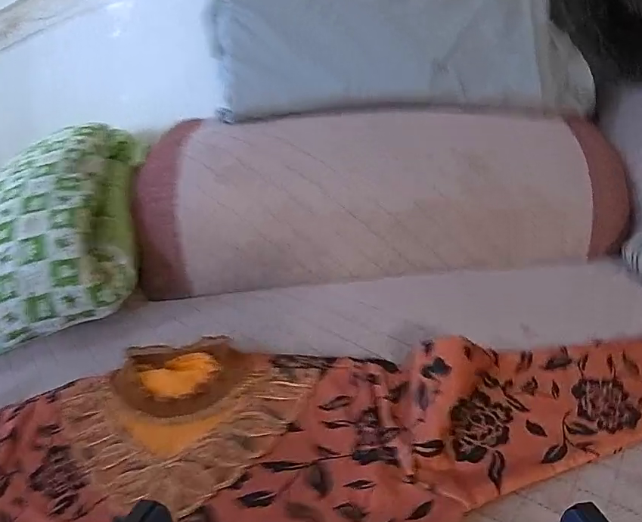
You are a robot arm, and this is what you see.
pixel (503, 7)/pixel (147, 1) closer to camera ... pixel (503, 7)
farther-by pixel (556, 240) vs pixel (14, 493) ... 31.6 centimetres
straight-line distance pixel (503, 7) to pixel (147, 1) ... 64.1 centimetres
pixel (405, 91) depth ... 70.2 centimetres
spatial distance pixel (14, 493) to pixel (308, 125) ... 61.5 centimetres
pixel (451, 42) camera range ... 67.9 centimetres
